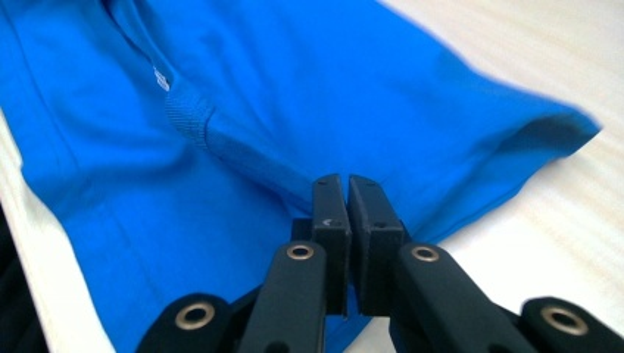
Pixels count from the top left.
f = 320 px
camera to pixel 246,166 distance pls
120mm
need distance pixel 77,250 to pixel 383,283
107mm
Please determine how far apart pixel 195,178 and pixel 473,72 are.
170mm
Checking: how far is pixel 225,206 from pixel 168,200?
24mm
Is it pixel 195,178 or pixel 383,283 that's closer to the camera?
pixel 383,283
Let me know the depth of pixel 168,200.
130mm
